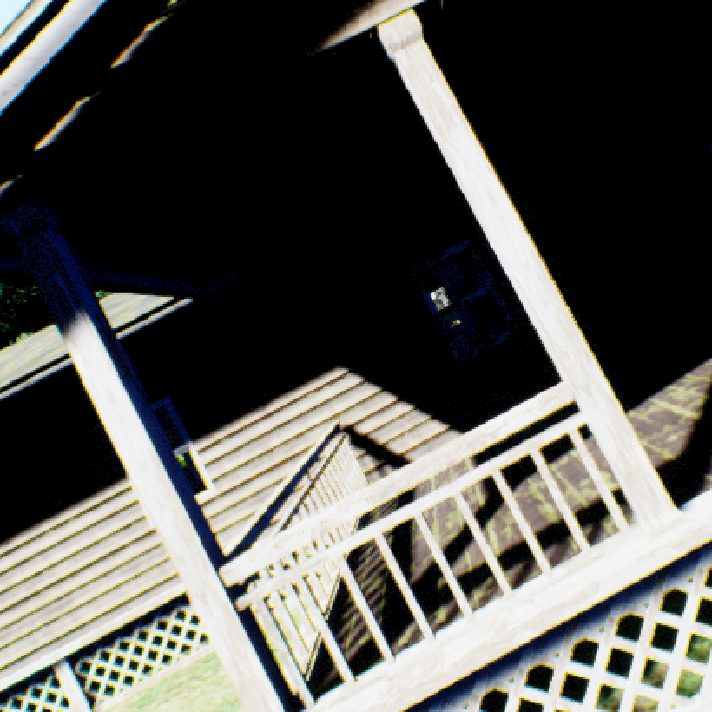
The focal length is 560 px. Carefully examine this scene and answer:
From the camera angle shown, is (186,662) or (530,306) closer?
(530,306)

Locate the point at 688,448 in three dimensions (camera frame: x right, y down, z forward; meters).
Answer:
(2.55, 0.70, 4.04)

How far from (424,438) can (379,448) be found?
2.22ft

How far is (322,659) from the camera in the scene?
4.33m

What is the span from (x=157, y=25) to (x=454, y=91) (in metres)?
2.48

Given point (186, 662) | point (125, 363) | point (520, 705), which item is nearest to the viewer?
point (125, 363)

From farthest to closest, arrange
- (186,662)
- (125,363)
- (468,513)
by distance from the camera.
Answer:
(186,662)
(125,363)
(468,513)

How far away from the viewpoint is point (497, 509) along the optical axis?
16.6 feet

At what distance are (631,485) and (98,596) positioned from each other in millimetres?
8261

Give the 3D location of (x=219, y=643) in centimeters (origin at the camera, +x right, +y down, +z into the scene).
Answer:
(-72, 159, 352)

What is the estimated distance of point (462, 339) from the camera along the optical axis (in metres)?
18.0

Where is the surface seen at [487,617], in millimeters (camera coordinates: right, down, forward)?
(795, 1493, 3365)

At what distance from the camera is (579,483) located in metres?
4.58

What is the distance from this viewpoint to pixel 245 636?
3498mm

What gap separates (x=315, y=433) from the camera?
8.50 m

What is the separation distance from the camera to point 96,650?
30.2 feet

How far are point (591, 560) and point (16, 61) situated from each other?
4100mm

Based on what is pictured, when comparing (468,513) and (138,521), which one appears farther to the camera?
(138,521)

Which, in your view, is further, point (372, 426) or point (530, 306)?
point (372, 426)

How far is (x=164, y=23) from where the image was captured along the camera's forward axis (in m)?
3.31

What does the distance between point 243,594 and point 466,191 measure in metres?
2.73

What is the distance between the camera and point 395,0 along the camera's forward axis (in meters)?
3.13

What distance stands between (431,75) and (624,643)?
357 centimetres
